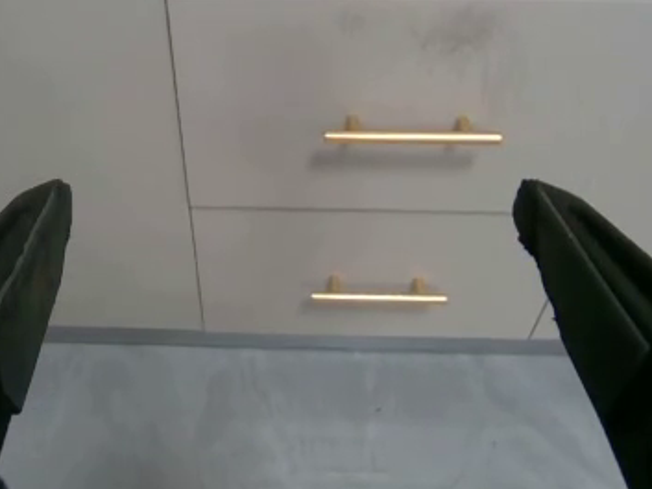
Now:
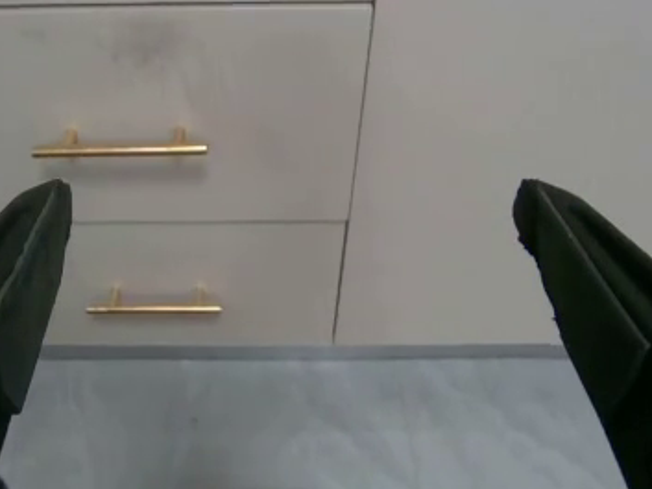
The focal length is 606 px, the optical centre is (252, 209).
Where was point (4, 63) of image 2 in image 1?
[313, 46]
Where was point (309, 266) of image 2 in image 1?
hidden
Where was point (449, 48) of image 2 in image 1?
out of view
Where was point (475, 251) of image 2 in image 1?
out of view
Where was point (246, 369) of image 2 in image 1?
[424, 363]
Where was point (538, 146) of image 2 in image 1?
out of view
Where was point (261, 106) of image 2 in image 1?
[546, 98]
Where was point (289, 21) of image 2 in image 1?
[608, 15]
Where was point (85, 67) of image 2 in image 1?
[392, 53]
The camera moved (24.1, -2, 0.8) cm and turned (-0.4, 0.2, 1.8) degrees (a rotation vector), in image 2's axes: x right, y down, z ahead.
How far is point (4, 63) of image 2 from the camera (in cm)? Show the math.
Match in image 1: (313, 46)
Lens distortion: small
With the camera's turn undone = (313, 46) rotated by (0.4, -0.2, -1.8) degrees = (306, 40)
Shift in x = 306 − 4 = 302 px
Pixels from centre = 306 − 252 = 54 px
Depth = (focal length × move right − pixels from centre × move ahead) ÷ shift = (606 × 24.1 − 54 × 0.8) ÷ 302 = (14604.6 − 43.2) ÷ 302 = 14561.4 ÷ 302 = 48.2 cm
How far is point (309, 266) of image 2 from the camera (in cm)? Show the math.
Match in image 1: hidden, so can't triangulate
Depth by eye ≈ 66.2 cm
